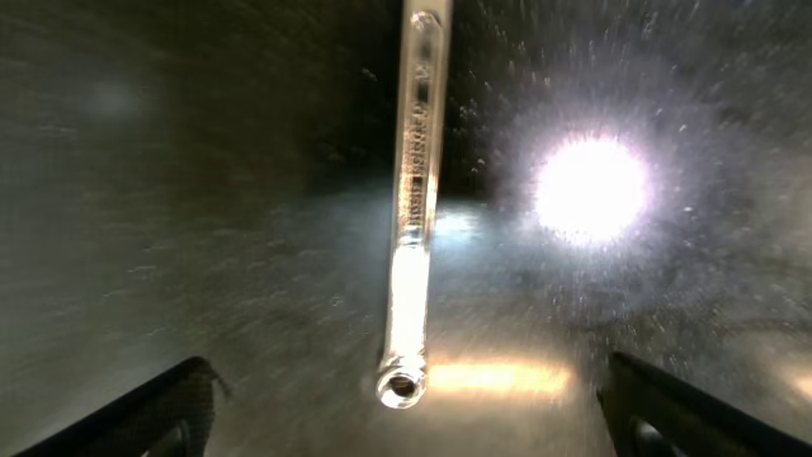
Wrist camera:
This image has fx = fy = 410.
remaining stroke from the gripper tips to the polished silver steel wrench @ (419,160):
5.7 cm
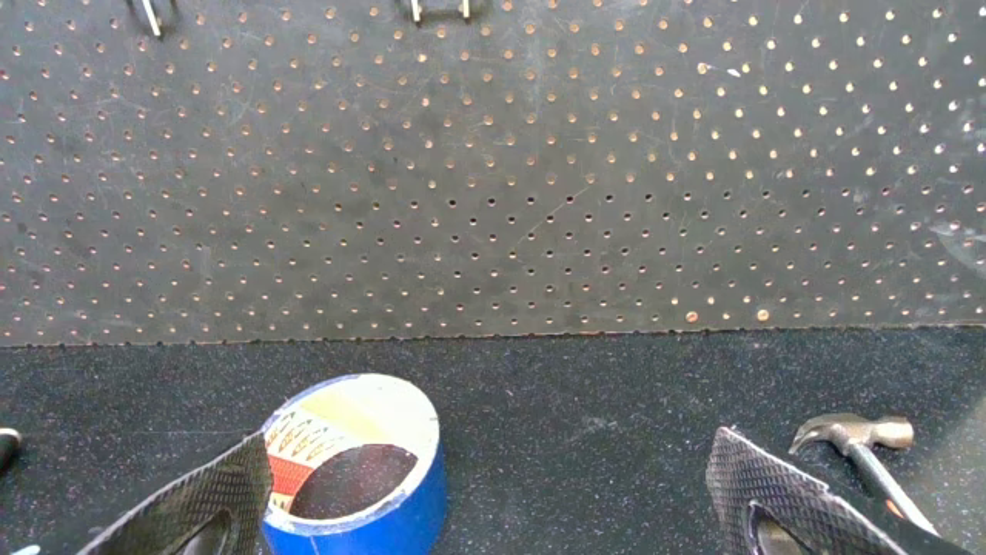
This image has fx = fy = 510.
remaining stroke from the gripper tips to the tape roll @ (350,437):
13.5 cm
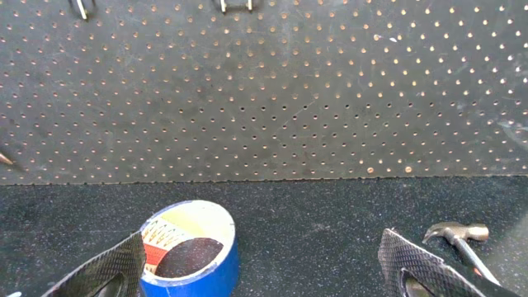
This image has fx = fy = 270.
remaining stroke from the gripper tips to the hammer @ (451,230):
12.6 cm
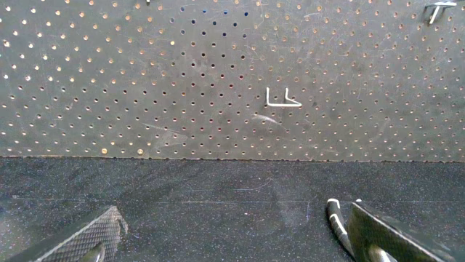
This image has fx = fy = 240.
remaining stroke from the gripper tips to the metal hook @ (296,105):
25.4 cm
